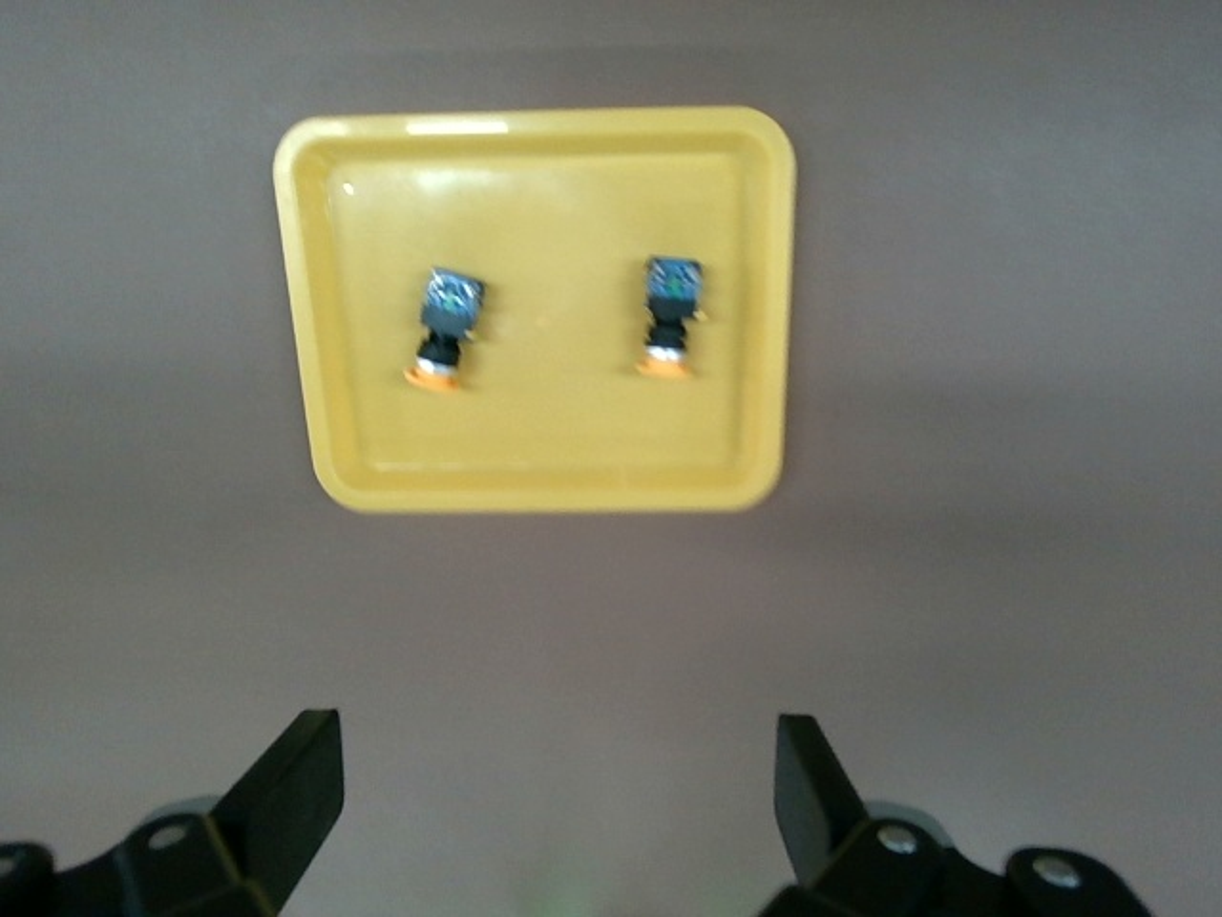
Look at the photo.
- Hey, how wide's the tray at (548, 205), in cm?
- For the tray at (548, 205), the width is 33.7 cm.
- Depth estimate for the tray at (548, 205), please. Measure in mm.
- The estimated depth of the tray at (548, 205) from the camera is 502 mm.
